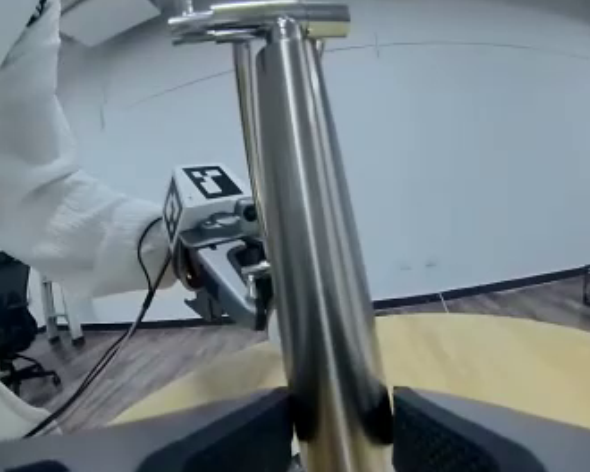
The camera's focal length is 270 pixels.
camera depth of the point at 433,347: 11 inches
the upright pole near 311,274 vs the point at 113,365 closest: The upright pole near 311,274
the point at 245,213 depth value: 11 inches
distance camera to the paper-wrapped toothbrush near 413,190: Paper-wrapped toothbrush not found
